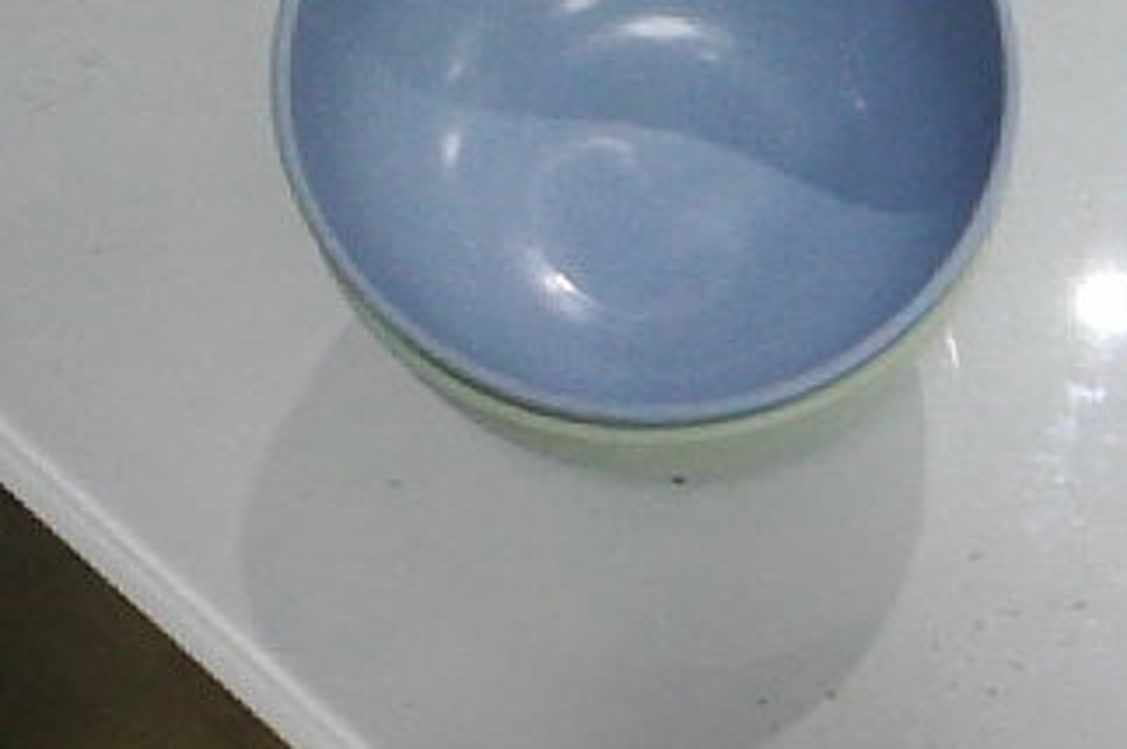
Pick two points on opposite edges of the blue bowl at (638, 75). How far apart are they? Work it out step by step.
Physical size ≈ 13.5 cm
Opposite edges: (274, 91), (1009, 91)
Size in the image = 1009 - 274 = 735 px
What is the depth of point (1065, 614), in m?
0.351
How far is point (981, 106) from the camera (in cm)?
33.1
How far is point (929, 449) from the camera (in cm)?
36.7
